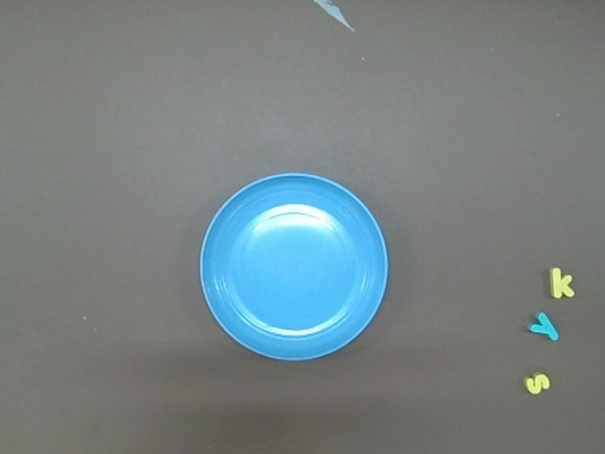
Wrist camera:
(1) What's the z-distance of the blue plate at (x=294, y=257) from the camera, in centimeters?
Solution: 56.3 centimeters.
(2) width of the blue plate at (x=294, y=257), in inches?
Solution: 7.7 inches.
